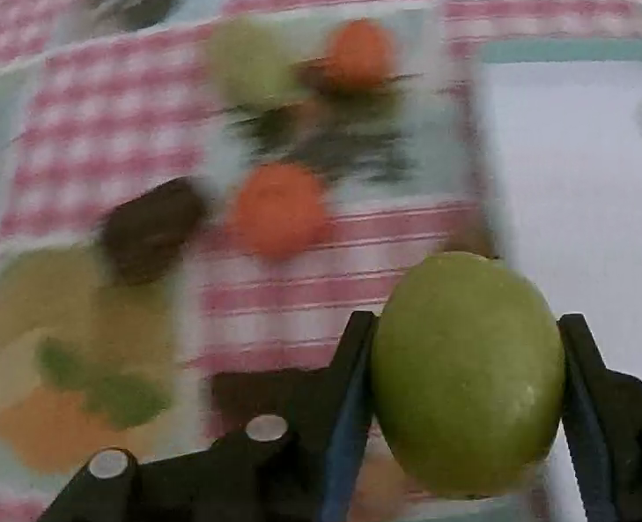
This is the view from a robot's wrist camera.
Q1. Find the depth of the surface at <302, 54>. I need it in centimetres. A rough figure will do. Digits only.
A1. 27

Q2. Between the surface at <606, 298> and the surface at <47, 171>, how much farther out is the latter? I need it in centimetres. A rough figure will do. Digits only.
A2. 6

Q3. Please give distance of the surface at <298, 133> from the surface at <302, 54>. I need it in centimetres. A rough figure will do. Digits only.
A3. 5

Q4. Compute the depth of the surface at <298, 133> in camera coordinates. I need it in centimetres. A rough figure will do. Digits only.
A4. 26

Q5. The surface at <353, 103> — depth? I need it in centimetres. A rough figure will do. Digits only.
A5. 26

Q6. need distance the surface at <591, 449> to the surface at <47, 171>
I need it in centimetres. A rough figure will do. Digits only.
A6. 28

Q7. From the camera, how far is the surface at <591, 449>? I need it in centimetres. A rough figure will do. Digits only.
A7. 8

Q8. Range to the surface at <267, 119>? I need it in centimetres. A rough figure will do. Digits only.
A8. 26

